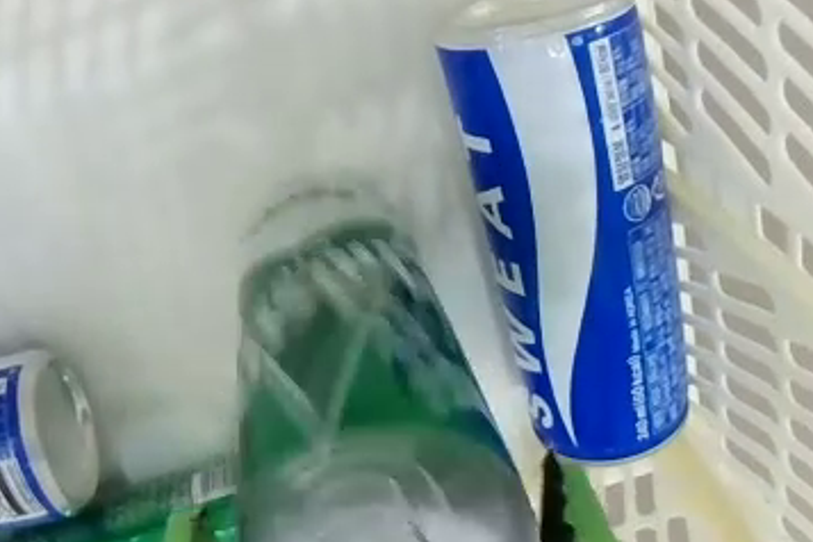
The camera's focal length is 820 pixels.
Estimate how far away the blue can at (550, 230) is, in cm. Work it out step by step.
Real size ≈ 5.0 cm
Edges: (488, 246), (667, 201)
Apparent size = √((667 − 488)² + (246 − 201)²) = 185 px
Distance = focal length × real size ÷ apparent size = 820 × 5.0 ÷ 185 = 22.2 cm
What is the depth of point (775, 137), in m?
0.153
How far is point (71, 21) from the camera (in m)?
0.204
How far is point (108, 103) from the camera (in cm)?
21.7
